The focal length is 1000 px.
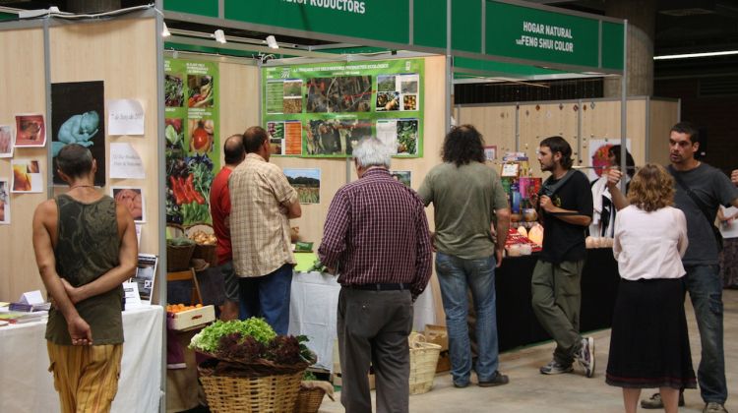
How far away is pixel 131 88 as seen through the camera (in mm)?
4906

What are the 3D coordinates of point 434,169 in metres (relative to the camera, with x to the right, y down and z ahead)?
(0.42, -0.23, 6.36)

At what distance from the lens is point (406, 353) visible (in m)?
4.75

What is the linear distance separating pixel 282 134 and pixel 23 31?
279cm

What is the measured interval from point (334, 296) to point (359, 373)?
6.41 feet

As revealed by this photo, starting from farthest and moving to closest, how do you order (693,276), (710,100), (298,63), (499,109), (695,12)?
1. (710,100)
2. (695,12)
3. (499,109)
4. (298,63)
5. (693,276)

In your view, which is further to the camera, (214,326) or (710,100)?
(710,100)

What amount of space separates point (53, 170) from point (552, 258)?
10.8 feet

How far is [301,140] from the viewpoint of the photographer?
7.63m

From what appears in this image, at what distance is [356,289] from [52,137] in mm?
1826

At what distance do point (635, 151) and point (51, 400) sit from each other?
8.33m

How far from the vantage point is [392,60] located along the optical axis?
711 centimetres

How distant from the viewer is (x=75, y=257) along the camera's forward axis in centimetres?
394

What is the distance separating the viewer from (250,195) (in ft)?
19.2

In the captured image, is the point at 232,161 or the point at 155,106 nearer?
the point at 155,106

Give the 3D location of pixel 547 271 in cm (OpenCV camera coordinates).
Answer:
(121, 44, 679)

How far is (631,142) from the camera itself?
1159 centimetres

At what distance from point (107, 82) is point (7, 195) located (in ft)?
3.12

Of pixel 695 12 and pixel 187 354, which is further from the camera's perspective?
pixel 695 12

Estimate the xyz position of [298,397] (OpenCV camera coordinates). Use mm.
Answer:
(-381, 1036, 5418)

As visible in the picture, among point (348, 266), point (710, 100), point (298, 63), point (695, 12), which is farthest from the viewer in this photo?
point (710, 100)

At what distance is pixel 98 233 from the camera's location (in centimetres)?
396

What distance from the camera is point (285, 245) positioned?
5.93m
